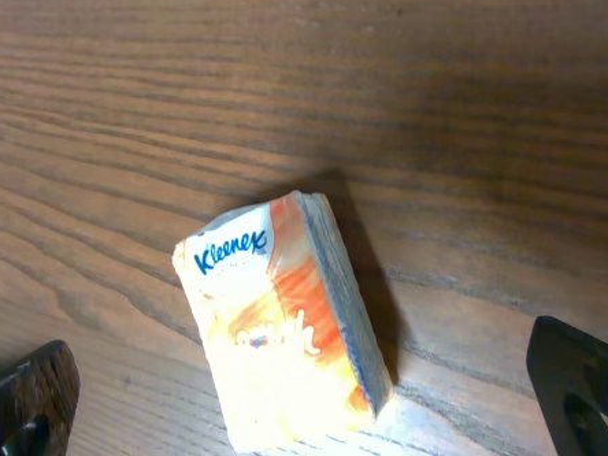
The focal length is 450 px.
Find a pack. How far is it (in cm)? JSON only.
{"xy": [286, 321], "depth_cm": 13.5}
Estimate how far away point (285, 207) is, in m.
0.140
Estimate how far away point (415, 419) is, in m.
0.147
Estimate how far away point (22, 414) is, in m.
0.077
